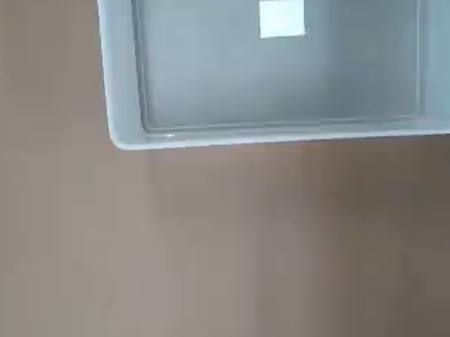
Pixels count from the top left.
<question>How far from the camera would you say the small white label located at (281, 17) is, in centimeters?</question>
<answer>Roughly 56.0 centimeters</answer>
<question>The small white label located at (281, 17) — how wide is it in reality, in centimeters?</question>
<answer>Roughly 4.5 centimeters</answer>
